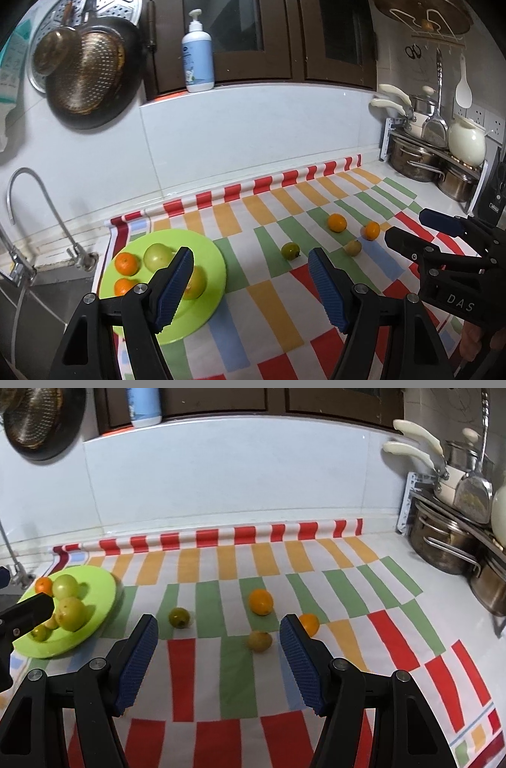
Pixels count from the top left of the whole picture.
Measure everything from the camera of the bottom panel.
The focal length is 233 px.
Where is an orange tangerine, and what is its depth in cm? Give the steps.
Pixel: (261, 602)
Edge pixels: (261, 588), (261, 615)
Span in the image = 615 − 588 = 27 px
Physical span ≈ 3.6 cm
Depth = focal length × physical span / span in the image = 233 × 3.6 / 27 = 31.1 cm
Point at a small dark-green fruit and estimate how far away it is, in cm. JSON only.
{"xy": [179, 617], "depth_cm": 28.4}
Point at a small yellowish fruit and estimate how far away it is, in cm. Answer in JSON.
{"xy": [259, 640], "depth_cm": 24.8}
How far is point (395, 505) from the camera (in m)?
0.461
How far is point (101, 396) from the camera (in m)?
0.365
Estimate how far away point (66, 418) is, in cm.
29.9
